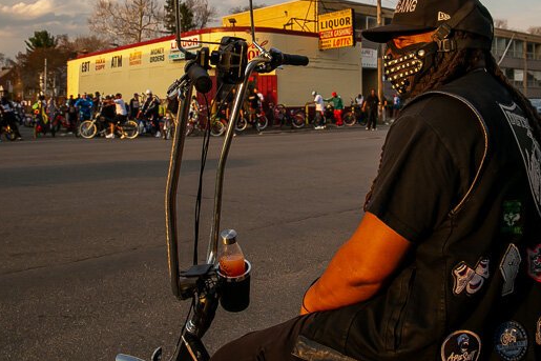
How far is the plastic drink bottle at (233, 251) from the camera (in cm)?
187.8
